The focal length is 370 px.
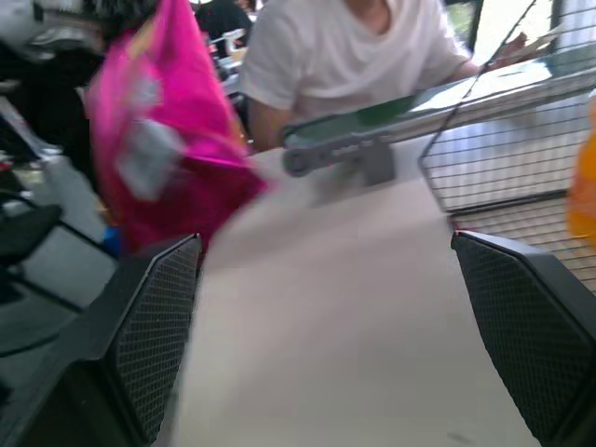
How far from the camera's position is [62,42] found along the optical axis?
306 mm

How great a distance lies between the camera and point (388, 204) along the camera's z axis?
0.450m

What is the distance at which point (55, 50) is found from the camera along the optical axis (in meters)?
0.311

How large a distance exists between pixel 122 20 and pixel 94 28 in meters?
0.024

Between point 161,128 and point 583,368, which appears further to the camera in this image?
point 161,128

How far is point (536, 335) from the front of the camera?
0.069 meters

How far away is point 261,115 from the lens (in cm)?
81.0

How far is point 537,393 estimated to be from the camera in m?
0.069

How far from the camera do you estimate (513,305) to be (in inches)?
2.97

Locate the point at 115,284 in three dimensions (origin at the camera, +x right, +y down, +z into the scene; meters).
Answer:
(-0.034, 0.012, 0.069)

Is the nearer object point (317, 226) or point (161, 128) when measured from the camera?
point (161, 128)

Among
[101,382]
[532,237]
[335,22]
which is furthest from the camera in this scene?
[335,22]

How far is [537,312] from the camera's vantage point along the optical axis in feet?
0.223

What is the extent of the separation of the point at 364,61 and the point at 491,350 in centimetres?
81.5

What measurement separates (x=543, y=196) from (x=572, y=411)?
40.1cm

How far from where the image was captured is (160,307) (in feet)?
0.239

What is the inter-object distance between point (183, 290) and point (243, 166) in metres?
0.115

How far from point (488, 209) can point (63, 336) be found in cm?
41.8

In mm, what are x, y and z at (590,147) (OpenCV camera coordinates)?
(240, -60, 292)

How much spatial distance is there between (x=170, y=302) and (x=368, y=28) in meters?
0.840

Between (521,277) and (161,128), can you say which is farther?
(161,128)

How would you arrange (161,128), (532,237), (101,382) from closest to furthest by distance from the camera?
(101,382), (161,128), (532,237)

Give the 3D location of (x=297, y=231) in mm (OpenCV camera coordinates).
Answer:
(6, 11, 451)
